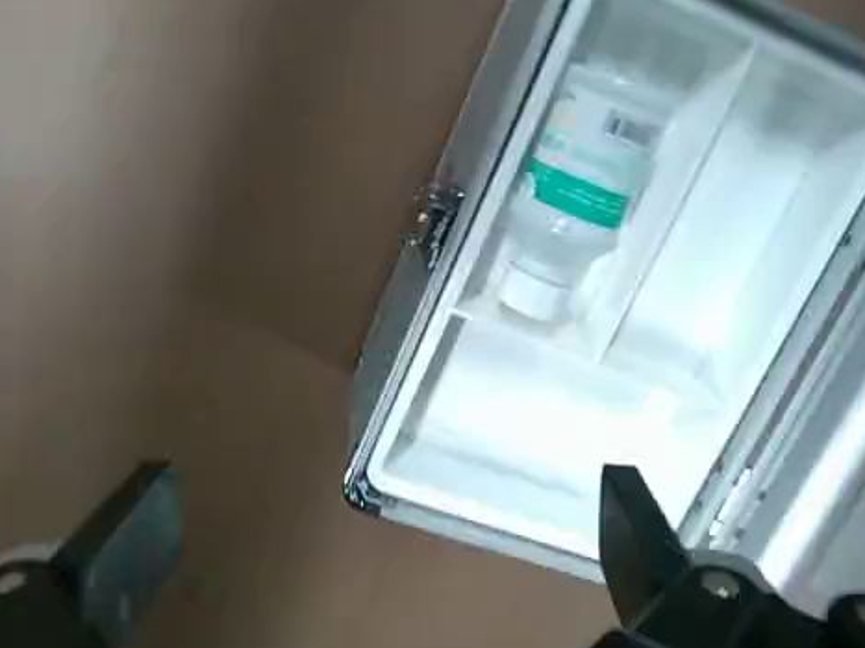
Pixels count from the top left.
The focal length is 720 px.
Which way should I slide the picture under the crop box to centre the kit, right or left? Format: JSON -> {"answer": "left"}
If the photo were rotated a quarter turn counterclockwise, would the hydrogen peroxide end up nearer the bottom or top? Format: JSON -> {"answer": "top"}
